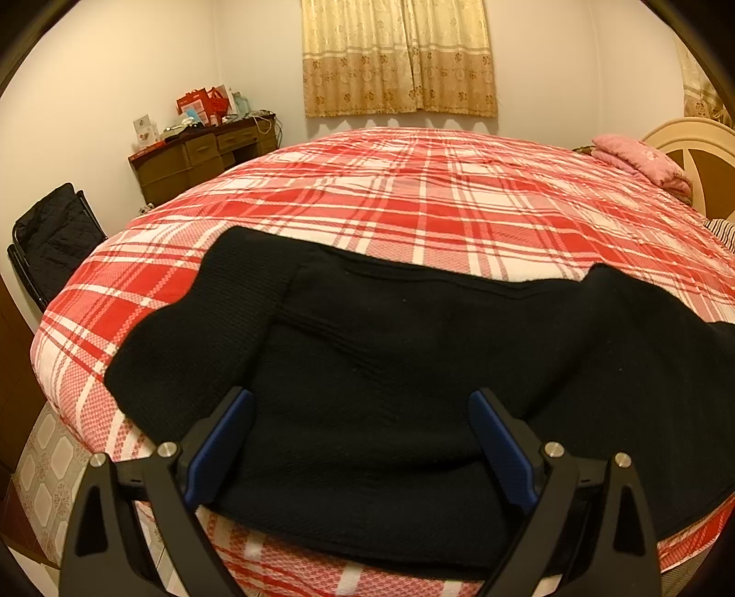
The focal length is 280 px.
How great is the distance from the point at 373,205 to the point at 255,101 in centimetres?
267.5

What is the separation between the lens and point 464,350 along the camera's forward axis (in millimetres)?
114

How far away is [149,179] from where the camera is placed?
4.484 feet

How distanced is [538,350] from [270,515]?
0.403 feet

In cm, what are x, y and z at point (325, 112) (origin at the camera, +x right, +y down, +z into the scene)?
(-27.9, -166.3, 189.0)

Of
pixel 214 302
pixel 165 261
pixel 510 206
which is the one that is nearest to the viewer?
pixel 214 302

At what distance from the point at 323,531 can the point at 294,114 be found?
2702mm

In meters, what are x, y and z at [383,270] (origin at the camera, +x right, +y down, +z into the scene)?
(0.013, -0.023, 0.150)

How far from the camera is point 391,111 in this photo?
5.835 ft

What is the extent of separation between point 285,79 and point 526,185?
2.510 m

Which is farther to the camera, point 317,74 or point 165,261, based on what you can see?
point 317,74

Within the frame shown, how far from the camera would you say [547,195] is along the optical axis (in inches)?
11.61

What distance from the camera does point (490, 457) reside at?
76 mm

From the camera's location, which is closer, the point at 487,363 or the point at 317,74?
the point at 487,363

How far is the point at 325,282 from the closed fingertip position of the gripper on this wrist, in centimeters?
5.2

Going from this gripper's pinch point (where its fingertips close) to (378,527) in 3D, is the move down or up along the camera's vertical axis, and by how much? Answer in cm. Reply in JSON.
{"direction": "down", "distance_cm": 2.9}

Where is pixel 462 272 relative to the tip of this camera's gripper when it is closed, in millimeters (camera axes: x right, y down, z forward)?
(67, -61, 41)

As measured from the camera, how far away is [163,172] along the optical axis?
1331 millimetres

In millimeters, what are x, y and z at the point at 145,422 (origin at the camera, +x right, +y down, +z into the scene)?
(-87, 45, 84)

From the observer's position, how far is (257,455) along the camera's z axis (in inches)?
3.26

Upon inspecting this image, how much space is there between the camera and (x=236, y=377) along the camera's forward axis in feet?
0.337

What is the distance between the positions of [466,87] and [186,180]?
2.086 metres

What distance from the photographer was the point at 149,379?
94mm

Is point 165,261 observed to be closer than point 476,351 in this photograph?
No

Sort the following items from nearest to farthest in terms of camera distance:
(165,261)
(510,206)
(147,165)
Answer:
(165,261), (510,206), (147,165)

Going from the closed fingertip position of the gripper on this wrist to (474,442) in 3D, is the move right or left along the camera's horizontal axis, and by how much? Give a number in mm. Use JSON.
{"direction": "right", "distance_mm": 41}

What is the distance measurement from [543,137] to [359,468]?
2.592 metres
